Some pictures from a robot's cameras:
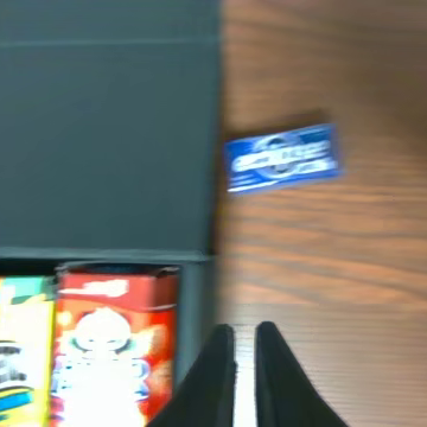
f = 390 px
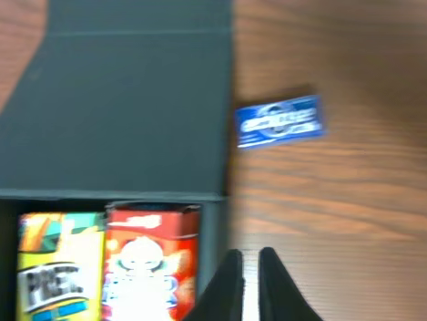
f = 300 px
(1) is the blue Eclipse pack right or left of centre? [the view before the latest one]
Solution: right
